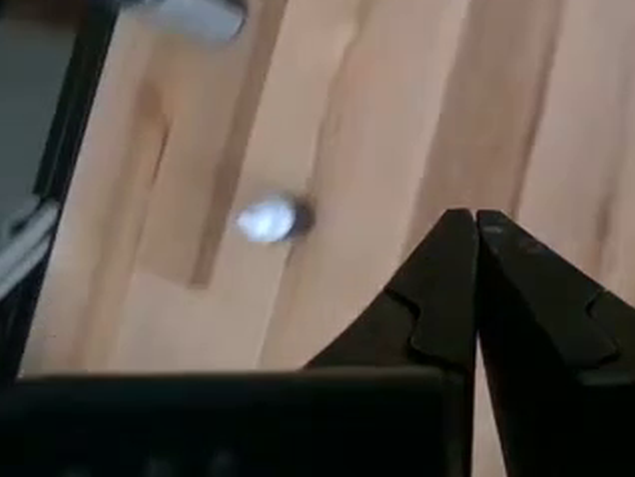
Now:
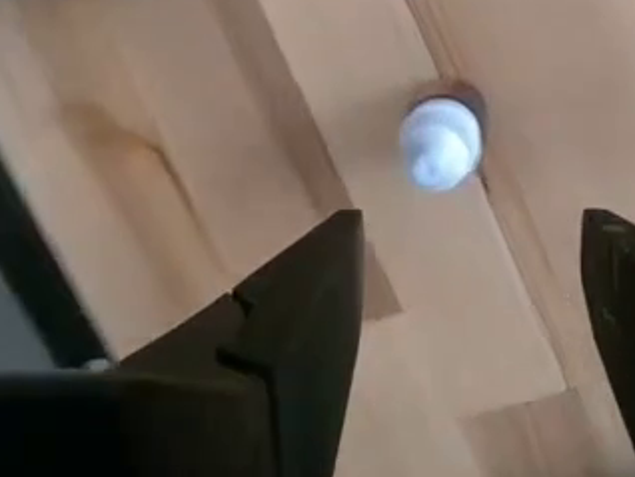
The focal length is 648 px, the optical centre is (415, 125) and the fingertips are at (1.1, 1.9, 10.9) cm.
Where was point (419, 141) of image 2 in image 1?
[257, 208]
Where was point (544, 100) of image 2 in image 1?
[340, 238]
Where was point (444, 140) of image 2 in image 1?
[267, 215]
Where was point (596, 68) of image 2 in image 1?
[371, 241]
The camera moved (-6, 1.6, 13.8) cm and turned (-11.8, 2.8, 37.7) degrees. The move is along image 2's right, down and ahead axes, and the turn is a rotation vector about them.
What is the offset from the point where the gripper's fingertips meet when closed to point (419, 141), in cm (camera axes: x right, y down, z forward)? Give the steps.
In image 1: (257, 208)
Lens distortion: small
Without the rotation = (257, 208) rotated by (11.8, -2.8, -37.7) degrees = (270, 172)
Shift in x = 270 - 419 = -149 px
Pixels from centre = 270 - 415 = -145 px
Depth = (focal length * move right - pixels from centre * move ahead) / shift = (648 * (-6) - (-145) * 13.8) / (-149) = (-3888 - (-2001)) / (-149) = -1887 / (-149) = 12.7 cm
Right of the camera = (x - centre x) * depth / focal length = (419 - 415) * 12.7 / 648 = 0.1 cm
Down from the camera = (y - centre y) * depth / focal length = (141 - 125) * 12.7 / 648 = 0.3 cm
From the fingertips = (right, down, depth) - fingertips = (0.1, 0.3, 12.7) - (1.1, 1.9, 10.9) = (-1.0, -1.6, 1.8) cm
Is that point where the fingertips would close? no
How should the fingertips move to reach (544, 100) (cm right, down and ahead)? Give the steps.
In image 1: (340, 238)
Lens distortion: small
Without the rotation = (340, 238) rotated by (11.8, -2.8, -37.7) degrees = (353, 145)
Shift in x = 353 - 544 = -191 px
Pixels from centre = 353 - 415 = -62 px
Depth = (focal length * move right - pixels from centre * move ahead) / shift = (648 * (-6) - (-62) * 13.8) / (-191) = (-3888 - (-855.6)) / (-191) = -3032.4 / (-191) = 15.9 cm
Right of the camera = (x - centre x) * depth / focal length = (544 - 415) * 15.9 / 648 = 3.2 cm
Down from the camera = (y - centre y) * depth / focal length = (100 - 125) * 15.9 / 648 = -0.6 cm
From the fingertips = (right, down, depth) - fingertips = (3.2, -0.6, 15.9) - (1.1, 1.9, 10.9) = (2.1, -2.5, 5.0) cm
Is that point where the fingertips would close? no
